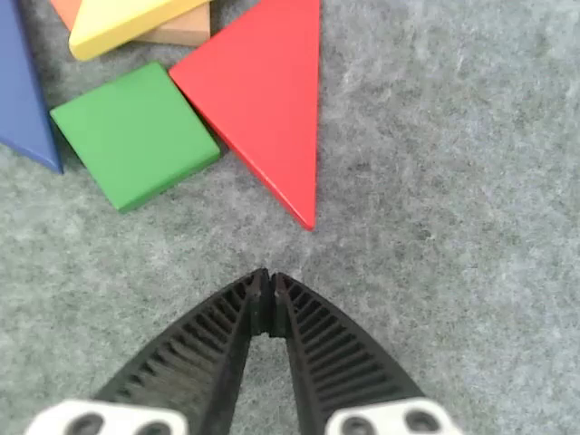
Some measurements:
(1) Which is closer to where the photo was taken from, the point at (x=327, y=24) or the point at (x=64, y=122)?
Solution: The point at (x=64, y=122)
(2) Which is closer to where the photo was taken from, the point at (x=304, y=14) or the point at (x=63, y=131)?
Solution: The point at (x=63, y=131)
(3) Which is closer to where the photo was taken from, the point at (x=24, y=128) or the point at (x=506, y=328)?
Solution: The point at (x=24, y=128)
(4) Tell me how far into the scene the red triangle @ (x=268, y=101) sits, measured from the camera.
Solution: 13.3 cm
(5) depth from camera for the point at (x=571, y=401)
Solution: 15.3 cm
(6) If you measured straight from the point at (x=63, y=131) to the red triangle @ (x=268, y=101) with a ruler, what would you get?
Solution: 6.1 cm
